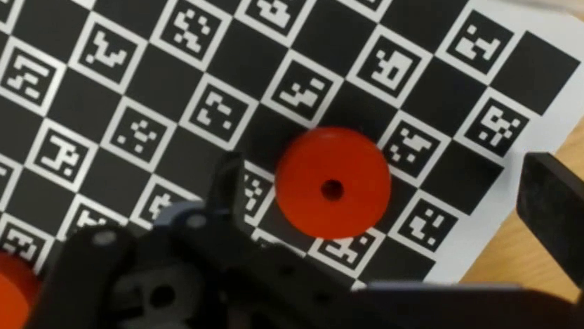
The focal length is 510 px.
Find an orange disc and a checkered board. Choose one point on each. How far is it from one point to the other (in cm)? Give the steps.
Orange disc: at (333, 177), depth ≈ 16.1 cm
Checkered board: at (174, 15), depth ≈ 16.0 cm
Offset in the image plane ≈ 7.0 cm
Depth offset = 16.1 - 16.0 = 0.1 cm
Total distance = √(offset in the image plane² + depth offset²) = √(7.0² + 0.1²) = 7.0 cm
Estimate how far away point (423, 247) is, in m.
0.176
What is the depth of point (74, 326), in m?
0.084
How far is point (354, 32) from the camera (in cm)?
15.9
